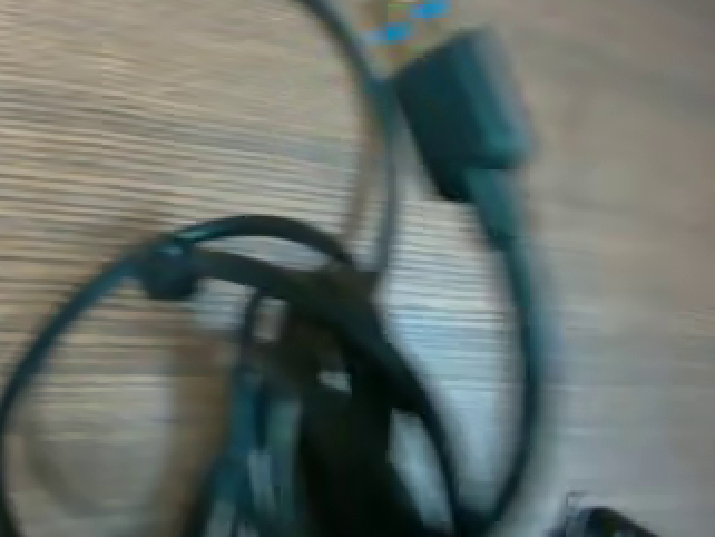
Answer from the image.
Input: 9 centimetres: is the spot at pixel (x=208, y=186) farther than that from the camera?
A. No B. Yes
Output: B. Yes
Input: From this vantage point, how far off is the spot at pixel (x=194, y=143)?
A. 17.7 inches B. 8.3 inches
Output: B. 8.3 inches
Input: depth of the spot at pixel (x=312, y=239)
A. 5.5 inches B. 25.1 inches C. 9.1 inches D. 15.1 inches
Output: C. 9.1 inches
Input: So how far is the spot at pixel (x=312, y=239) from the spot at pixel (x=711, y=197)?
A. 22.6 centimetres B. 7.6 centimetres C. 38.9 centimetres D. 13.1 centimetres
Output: A. 22.6 centimetres
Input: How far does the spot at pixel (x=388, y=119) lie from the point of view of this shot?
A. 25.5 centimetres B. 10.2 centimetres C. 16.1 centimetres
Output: A. 25.5 centimetres
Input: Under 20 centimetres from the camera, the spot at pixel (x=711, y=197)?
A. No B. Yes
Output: A. No
